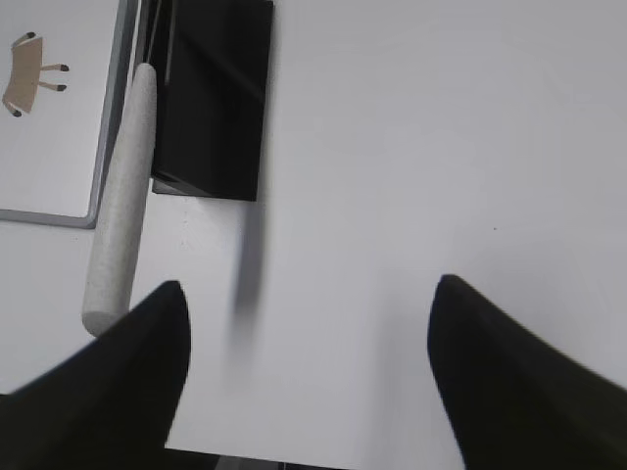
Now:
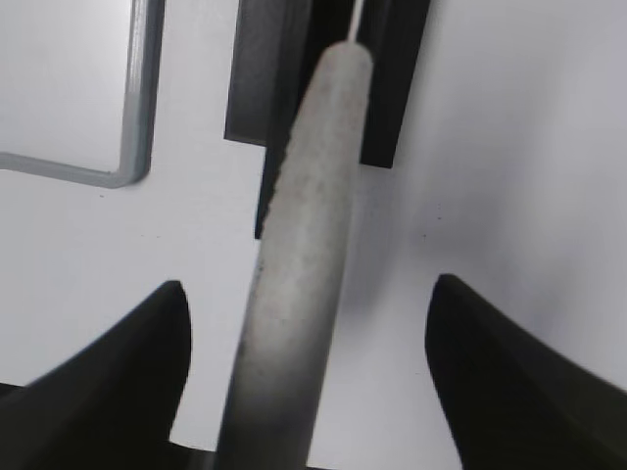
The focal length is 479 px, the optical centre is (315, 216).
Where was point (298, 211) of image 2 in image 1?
[126, 120]
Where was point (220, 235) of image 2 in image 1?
[149, 257]
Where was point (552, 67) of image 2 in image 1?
[341, 134]
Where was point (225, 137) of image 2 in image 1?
[153, 191]
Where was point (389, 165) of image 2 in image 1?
[254, 199]
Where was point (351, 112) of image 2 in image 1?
[148, 86]
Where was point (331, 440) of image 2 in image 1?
[236, 426]
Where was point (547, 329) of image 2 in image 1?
[383, 308]
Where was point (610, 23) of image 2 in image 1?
[368, 108]
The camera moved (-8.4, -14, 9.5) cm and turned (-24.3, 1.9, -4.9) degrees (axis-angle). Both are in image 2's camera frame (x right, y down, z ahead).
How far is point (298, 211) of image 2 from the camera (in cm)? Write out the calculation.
In image 1: (126, 120)
Lens distortion: small
Without the rotation = (126, 120) rotated by (24.3, -1.9, 4.9) degrees = (85, -154)
Parallax in y = -154 - 211 = -365 px
Pixels from centre = -154 - 216 = -370 px
Depth = (focal length * move down - pixels from centre * move ahead) / parallax = (479 * (-14) - (-370) * 9.5) / (-365) = (-6706 - (-3515)) / (-365) = -3191 / (-365) = 8.7 cm
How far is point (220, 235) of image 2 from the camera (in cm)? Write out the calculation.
In image 1: (149, 257)
Lens distortion: small
Without the rotation = (149, 257) rotated by (24.3, -1.9, 4.9) degrees = (126, 30)
Parallax in y = 30 - 235 = -205 px
Pixels from centre = 30 - 216 = -186 px
Depth = (focal length * move down - pixels from centre * move ahead) / parallax = (479 * (-14) - (-186) * 9.5) / (-205) = (-6706 - (-1767)) / (-205) = -4939 / (-205) = 24.1 cm
